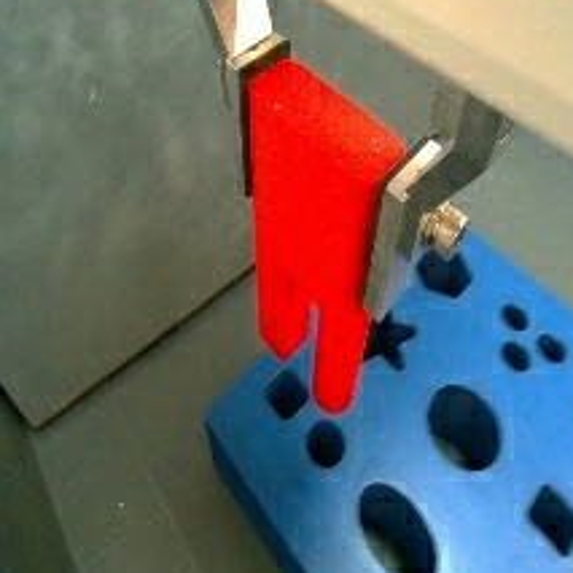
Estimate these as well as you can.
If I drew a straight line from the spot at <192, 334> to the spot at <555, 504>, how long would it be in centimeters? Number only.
26.0
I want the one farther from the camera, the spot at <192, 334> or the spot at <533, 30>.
spot at <192, 334>
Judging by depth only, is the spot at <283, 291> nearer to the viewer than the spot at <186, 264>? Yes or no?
Yes
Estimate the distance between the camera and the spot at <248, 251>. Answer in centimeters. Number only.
37.1
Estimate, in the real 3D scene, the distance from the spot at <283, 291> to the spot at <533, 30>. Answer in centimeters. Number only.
11.8
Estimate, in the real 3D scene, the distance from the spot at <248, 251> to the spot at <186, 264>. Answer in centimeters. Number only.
5.6
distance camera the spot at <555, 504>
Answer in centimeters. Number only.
22.8
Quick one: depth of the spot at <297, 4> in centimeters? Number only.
39.1
